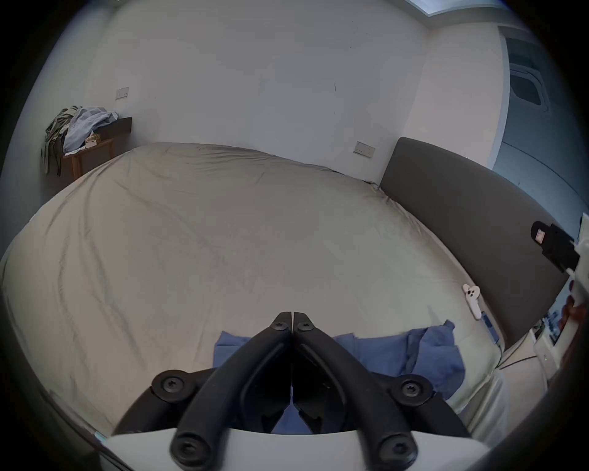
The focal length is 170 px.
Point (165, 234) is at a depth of 32.1 centimetres.
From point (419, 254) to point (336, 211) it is 38.7 centimetres.
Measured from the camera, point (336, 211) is 66.2 centimetres away.
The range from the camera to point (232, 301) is 25.9 centimetres.
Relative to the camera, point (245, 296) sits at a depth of 27.3 centimetres.
